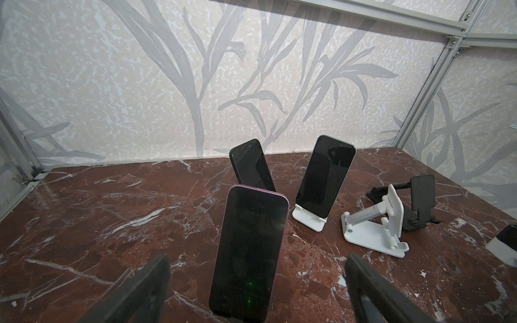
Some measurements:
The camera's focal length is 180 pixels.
(1) In standard image coordinates, is the x value of the dark stand @ (x=415, y=221) greater than half the image width?
A. yes
B. no
Solution: A.
(2) If the camera had to face away from the dark stand @ (x=415, y=221), which way would it rotate, right or left?
A. right
B. left
Solution: B.
